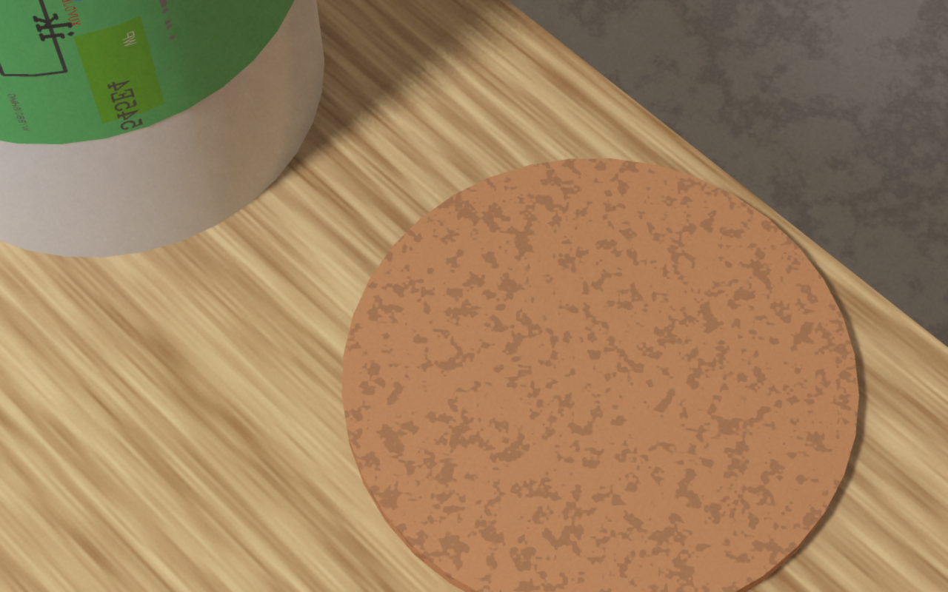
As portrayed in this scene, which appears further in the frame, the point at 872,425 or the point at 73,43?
the point at 872,425

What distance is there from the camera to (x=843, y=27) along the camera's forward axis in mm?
1532

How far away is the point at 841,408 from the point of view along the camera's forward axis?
32.9 centimetres

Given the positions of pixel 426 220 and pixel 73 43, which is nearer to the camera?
pixel 73 43

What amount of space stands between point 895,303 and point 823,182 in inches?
4.73

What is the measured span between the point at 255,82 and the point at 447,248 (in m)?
0.049

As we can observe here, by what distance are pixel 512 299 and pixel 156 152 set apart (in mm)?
72

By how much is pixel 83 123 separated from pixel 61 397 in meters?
0.056

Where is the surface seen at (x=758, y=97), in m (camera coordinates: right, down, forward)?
(0.237, -0.166, 1.498)

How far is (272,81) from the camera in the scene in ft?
1.098

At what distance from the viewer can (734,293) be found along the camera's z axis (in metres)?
0.341

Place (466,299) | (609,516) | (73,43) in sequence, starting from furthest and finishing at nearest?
(466,299) > (609,516) > (73,43)

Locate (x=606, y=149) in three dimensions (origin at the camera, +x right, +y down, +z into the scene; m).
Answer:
(0.027, -0.030, 0.361)

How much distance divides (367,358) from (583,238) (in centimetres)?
4.8

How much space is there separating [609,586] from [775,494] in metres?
0.035

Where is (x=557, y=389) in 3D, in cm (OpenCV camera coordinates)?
(1.5, 1.7, 33.1)

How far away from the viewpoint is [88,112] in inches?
12.11

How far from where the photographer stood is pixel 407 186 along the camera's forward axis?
35.7cm

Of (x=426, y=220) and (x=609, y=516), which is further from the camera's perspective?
(x=426, y=220)

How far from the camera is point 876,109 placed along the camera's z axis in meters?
1.491

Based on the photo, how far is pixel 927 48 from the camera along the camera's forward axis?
152.1 cm

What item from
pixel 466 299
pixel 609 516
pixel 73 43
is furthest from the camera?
pixel 466 299

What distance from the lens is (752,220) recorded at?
13.71 inches
